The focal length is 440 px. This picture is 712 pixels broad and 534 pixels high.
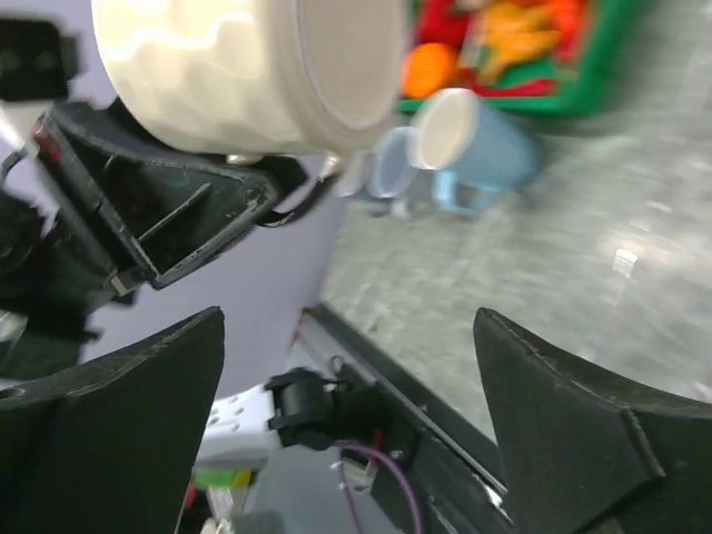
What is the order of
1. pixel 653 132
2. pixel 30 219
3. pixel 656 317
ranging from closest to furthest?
pixel 30 219, pixel 656 317, pixel 653 132

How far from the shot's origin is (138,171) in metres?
0.218

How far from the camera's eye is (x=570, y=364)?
0.093 m

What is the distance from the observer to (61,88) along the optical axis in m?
0.240

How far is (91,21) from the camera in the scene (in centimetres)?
57.0

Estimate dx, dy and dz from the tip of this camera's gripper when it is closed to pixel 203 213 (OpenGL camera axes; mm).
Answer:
(-73, 44, -64)

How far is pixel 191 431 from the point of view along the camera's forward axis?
0.120 metres

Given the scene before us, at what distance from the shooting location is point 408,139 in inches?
20.30

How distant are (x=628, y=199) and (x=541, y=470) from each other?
13.77 inches

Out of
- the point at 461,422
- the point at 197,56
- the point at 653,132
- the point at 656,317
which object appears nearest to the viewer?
the point at 197,56

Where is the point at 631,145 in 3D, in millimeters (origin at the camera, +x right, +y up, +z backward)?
(233, 104, -378)

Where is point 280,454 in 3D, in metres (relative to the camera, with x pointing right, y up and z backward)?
(-0.153, -0.348, -0.799)

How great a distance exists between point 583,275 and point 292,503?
0.609m

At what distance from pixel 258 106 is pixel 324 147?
0.028 meters

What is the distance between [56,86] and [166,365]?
218 millimetres

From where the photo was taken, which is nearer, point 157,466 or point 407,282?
point 157,466

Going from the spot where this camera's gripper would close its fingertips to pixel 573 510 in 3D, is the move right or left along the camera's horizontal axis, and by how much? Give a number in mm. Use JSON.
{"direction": "right", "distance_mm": 43}

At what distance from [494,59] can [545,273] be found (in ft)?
0.876

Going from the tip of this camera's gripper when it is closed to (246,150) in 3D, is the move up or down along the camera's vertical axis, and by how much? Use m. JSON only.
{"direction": "up", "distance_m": 0.065}

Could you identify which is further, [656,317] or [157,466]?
[656,317]

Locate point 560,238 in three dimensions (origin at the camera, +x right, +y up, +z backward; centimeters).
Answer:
(18.7, 2.5, -41.7)

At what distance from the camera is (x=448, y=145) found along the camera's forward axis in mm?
417

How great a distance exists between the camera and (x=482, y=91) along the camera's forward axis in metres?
0.523

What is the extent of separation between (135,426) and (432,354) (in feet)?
1.525

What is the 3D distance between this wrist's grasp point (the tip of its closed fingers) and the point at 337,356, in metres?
0.576

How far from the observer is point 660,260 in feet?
1.115

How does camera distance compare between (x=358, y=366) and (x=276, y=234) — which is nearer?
(x=358, y=366)
